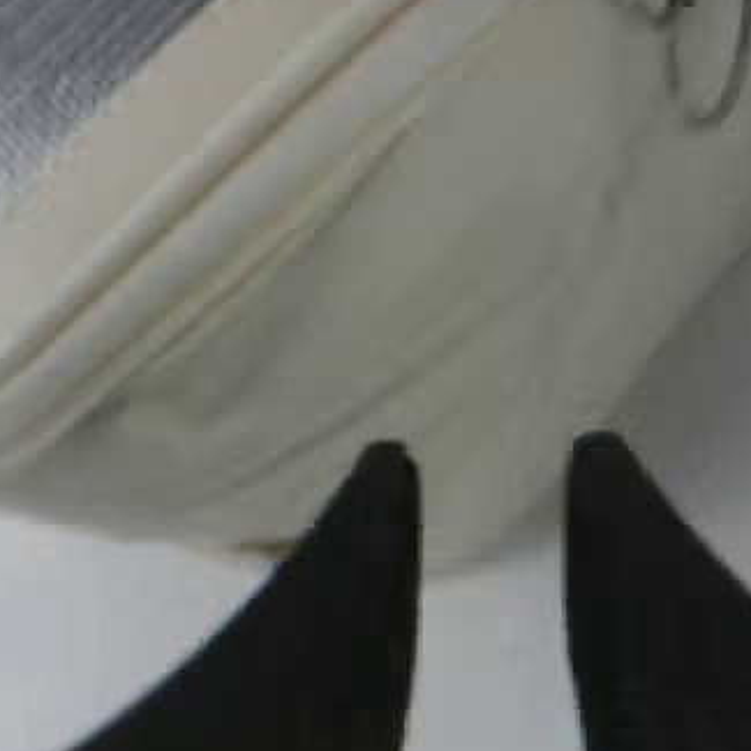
### Give me the depth of the bag at <259, 132>.
(A) 7.3 inches
(B) 4.1 inches
(B) 4.1 inches

### Could you work out how far sideways the hand must move to line up with the bag at <259, 132>?
(A) 0.8 inches right
(B) 0.8 inches left
(B) 0.8 inches left

